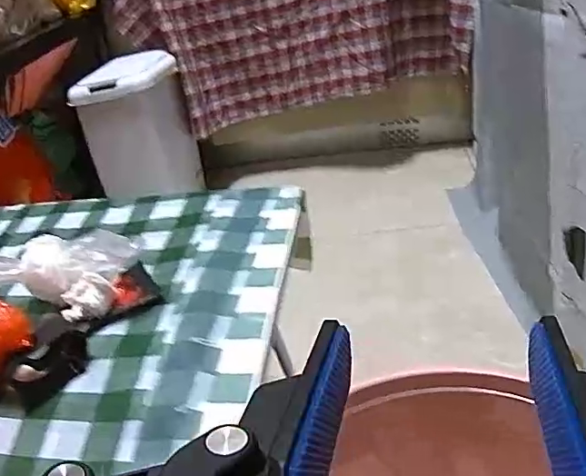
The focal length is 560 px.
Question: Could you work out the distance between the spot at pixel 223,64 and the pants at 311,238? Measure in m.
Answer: Can't see any pants

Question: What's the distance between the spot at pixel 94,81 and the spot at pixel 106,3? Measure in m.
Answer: Approximately 0.252 metres

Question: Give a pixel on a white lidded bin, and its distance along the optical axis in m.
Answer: 133,127, 1.035 metres

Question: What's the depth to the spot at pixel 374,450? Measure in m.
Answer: Approximately 0.380 metres

